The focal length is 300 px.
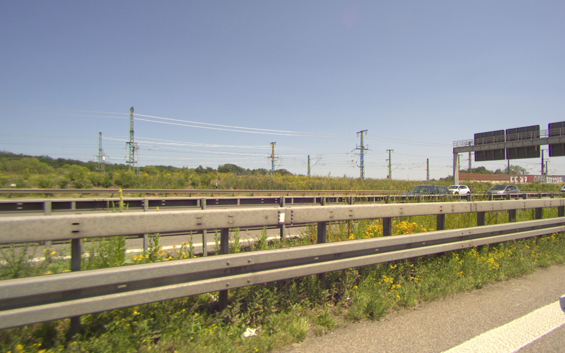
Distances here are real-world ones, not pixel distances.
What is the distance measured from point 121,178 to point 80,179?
3.14 m

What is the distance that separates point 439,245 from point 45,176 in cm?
2875

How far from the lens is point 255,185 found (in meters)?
32.8

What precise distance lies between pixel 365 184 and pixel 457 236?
3888 cm

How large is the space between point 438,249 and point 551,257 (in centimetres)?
302

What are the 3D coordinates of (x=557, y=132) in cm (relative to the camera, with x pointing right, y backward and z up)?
(3541, -3873, 549)

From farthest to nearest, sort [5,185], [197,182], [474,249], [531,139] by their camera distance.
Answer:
[531,139] → [197,182] → [5,185] → [474,249]

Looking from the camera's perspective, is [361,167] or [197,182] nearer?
[197,182]

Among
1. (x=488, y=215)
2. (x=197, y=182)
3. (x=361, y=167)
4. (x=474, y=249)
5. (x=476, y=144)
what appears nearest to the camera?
(x=474, y=249)

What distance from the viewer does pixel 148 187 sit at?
966 inches

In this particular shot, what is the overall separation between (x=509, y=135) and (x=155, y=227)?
2106 inches

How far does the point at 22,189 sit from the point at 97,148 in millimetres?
46636

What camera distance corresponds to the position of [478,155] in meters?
47.4

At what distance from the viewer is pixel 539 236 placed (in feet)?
21.0

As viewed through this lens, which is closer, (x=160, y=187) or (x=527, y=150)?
(x=160, y=187)

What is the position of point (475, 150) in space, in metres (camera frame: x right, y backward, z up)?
(30.61, -47.68, 3.93)

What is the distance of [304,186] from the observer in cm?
3611

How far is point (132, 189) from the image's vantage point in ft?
78.6

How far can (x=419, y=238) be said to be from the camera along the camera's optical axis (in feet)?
14.3

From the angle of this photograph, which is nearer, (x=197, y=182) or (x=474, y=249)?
(x=474, y=249)

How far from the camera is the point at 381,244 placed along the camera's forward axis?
392 cm

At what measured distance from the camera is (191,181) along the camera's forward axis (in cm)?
3043

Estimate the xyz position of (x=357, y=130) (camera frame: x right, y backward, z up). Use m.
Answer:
(16.25, -65.34, 9.70)
